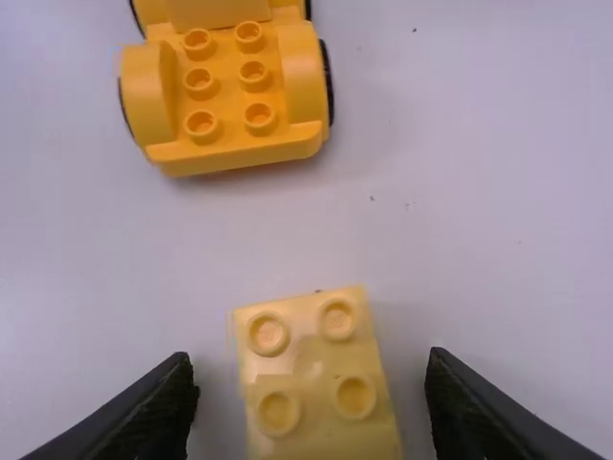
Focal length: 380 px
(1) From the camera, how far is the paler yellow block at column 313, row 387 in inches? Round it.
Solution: 3
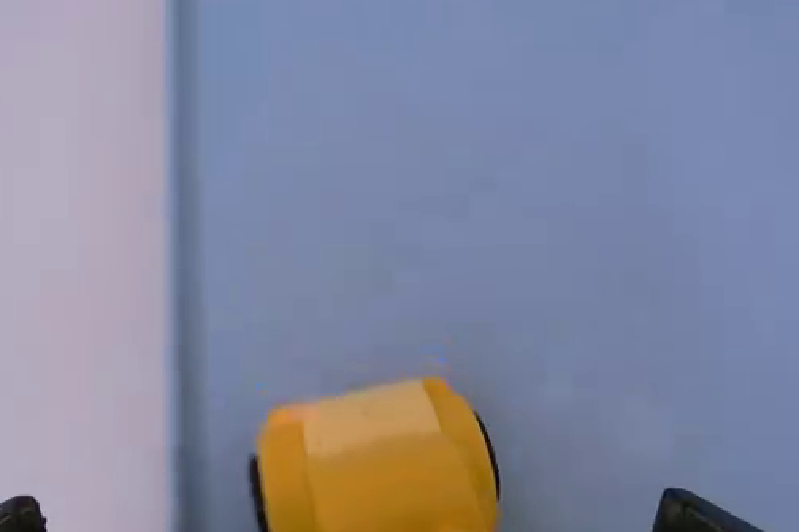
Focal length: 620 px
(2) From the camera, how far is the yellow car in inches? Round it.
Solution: 5
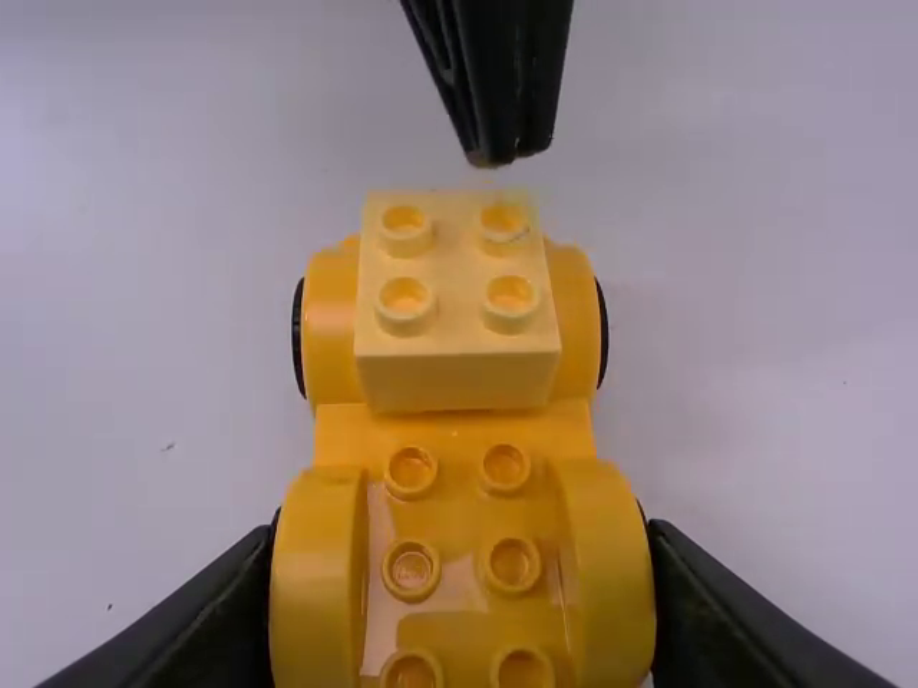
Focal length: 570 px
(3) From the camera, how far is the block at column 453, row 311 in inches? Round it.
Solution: 3
